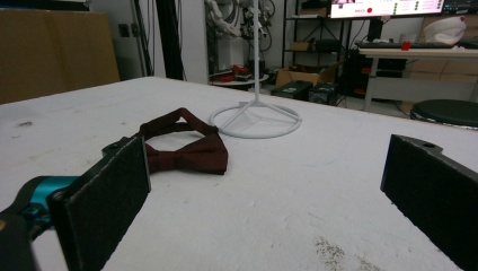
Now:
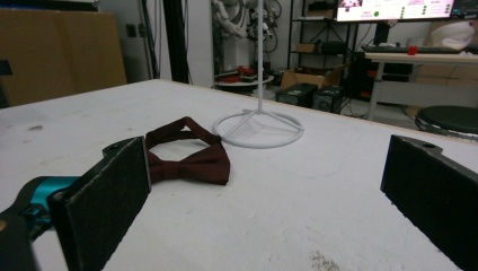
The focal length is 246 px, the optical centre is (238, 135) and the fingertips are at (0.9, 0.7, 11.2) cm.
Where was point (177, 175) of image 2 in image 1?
[173, 165]
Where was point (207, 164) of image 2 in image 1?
[204, 153]
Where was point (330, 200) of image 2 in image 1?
[332, 186]
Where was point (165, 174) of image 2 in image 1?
[160, 165]
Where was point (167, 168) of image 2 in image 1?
[162, 159]
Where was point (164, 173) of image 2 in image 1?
[160, 164]
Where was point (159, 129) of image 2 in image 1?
[153, 121]
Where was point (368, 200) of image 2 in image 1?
[370, 186]
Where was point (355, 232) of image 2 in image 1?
[359, 217]
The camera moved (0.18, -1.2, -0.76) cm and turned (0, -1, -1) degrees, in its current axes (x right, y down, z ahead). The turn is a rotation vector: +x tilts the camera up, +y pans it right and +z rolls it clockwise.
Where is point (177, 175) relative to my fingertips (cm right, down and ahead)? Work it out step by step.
In image 1: (173, 165)
Lens distortion: small, but the parallax is too slight for a reliable depth
Depth: about 24.9 cm
Right of the camera = (x - centre x) * depth / focal length = (177 - 238) * 24.9 / 246 = -6.2 cm
Down from the camera = (y - centre y) * depth / focal length = (175 - 135) * 24.9 / 246 = 4.0 cm
From the fingertips = (right, down, depth) - fingertips = (-6.2, 4.0, 24.9) - (0.9, 0.7, 11.2) = (-7.1, 3.3, 13.7) cm
Between the fingers? no
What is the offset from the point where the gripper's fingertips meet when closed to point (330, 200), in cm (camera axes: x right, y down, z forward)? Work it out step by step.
In image 1: (332, 186)
Lens distortion: small
With the camera's turn undone = (332, 186) rotated by (0, 1, 1) degrees = (336, 188)
Shift in y = 188 - 200 = -12 px
Pixels from centre = 188 - 135 = 53 px
Depth = (focal length * move down - pixels from centre * move ahead) / shift = (246 * (-1.2) - 53 * (-0.76)) / (-12) = (-295.2 - (-40.28)) / (-12) = -254.92 / (-12) = 21.2 cm
Right of the camera = (x - centre x) * depth / focal length = (330 - 238) * 21.2 / 246 = 7.9 cm
Down from the camera = (y - centre y) * depth / focal length = (200 - 135) * 21.2 / 246 = 5.6 cm
From the fingertips = (right, down, depth) - fingertips = (7.9, 5.6, 21.2) - (0.9, 0.7, 11.2) = (7.0, 4.9, 10.0) cm
Between the fingers? no
